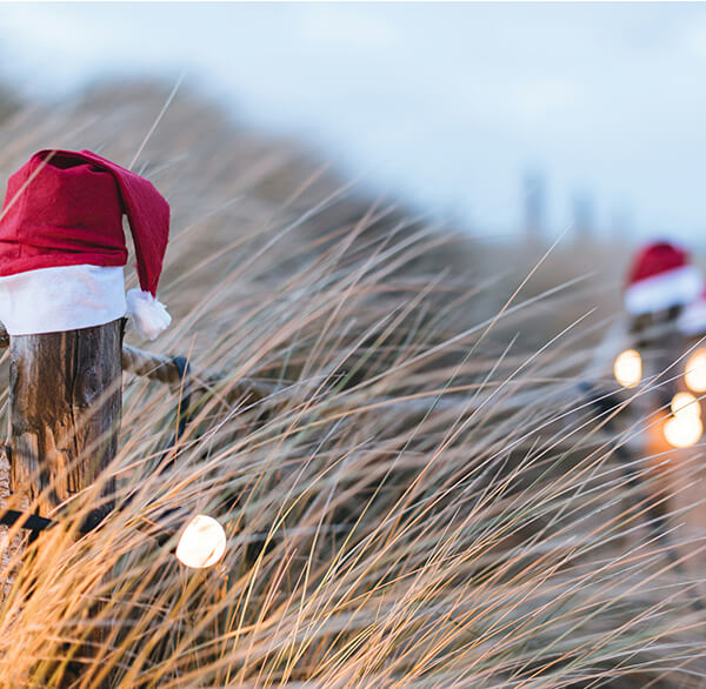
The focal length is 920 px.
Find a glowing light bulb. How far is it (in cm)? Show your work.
Location: (201, 542)
Edge pixels: (188, 566), (213, 519)
Size in the image = √((213 - 188)² + (566 - 519)²) = 53 px
Real size ≈ 8.8 cm
Distance from the camera = focal length · real size / size in the image = 920 · 8.8 / 53 = 152.8 cm
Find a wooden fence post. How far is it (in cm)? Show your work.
Location: (64, 413)
Edge pixels: (45, 514), (78, 330)
Size in the image = √((78 - 45)² + (514 - 330)²) = 187 px
Real size ≈ 29.9 cm
Distance from the camera = focal length · real size / size in the image = 920 · 29.9 / 187 = 147.1 cm
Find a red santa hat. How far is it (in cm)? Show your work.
Location: (661, 279)
Edge pixels: (625, 301), (688, 262)
Size in the image = √((688 - 625)² + (301 - 262)²) = 74 px
Real size ≈ 25.1 cm
Distance from the camera = focal length · real size / size in the image = 920 · 25.1 / 74 = 312.1 cm
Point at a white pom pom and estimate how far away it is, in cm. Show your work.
Location: (147, 313)
Edge pixels: (130, 289), (160, 332)
Size in the image = √((160 - 130)² + (332 - 289)²) = 52 px
Real size ≈ 8.9 cm
Distance from the camera = focal length · real size / size in the image = 920 · 8.9 / 52 = 157.5 cm
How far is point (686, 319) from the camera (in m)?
2.881
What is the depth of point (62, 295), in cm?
142.9
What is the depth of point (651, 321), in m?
2.980
